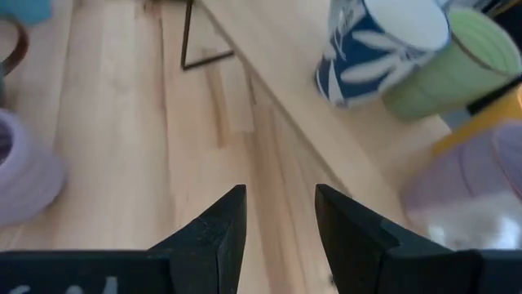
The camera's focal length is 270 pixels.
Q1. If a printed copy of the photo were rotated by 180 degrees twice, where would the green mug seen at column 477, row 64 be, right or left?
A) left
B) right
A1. B

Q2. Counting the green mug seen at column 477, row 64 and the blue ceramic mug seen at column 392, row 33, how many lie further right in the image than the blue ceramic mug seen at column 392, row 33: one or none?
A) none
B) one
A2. B

